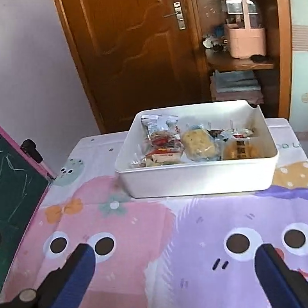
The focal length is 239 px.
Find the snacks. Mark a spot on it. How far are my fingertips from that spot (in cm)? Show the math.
Where the fingertips would meet: at (176, 247), depth ≈ 12.9 cm
Snacks: at (199, 143), depth ≈ 51.0 cm
Ahead = object depth − fingertip depth = 51.0 − 12.9 = 38.1 cm
Right of the fingertips ≈ 5.3 cm
Down from the fingertips ≈ -12.0 cm
Total distance = √(ahead² + right² + down²) = √(38.1² + 5.3² + (-12.0)²) = 40.3 cm
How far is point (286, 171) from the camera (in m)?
0.481
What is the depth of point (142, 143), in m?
0.613
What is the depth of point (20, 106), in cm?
101.6
